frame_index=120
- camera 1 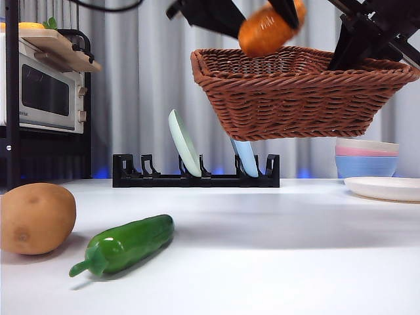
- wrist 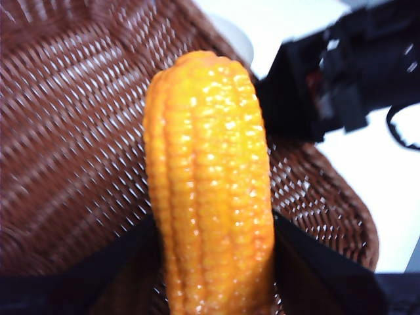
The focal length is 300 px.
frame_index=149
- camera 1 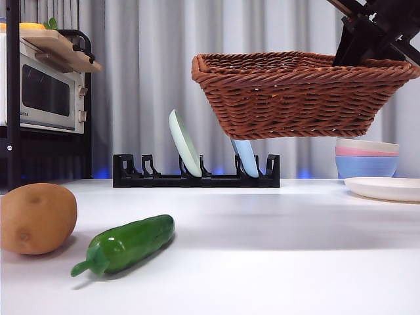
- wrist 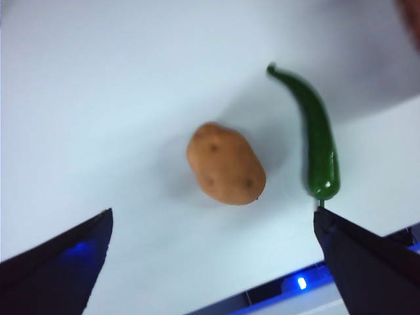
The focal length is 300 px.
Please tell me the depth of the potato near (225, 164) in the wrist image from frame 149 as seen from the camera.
27.0 centimeters.
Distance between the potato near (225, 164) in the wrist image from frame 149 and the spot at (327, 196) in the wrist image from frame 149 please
11.3 centimeters.
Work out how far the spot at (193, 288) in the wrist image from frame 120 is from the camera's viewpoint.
10.2 centimeters.
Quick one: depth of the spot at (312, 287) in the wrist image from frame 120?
8.3 centimeters.
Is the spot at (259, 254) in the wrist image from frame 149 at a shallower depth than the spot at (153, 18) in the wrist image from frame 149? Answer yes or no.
Yes.
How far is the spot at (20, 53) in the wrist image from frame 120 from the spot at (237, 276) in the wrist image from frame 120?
20.6 centimeters.
